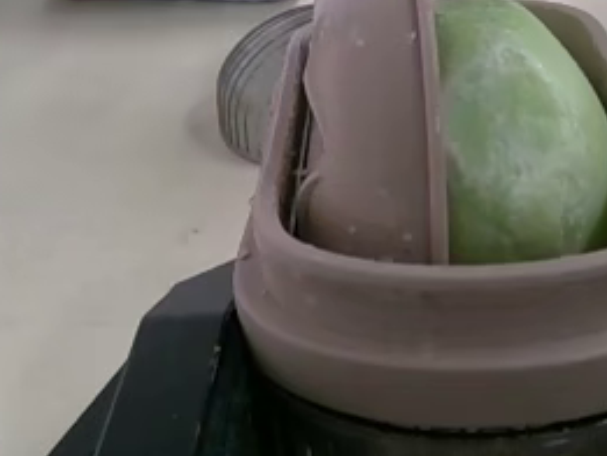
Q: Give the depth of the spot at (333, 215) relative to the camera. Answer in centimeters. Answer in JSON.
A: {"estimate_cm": 7.3}
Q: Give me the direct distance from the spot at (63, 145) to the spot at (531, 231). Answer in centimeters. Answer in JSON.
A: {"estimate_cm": 24.7}
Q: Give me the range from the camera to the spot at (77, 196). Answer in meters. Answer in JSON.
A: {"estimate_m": 0.271}
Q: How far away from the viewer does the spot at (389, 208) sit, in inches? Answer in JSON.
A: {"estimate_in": 2.8}
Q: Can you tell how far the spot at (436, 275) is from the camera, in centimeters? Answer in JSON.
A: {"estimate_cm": 6.2}
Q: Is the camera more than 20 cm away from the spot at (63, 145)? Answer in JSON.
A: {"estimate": true}
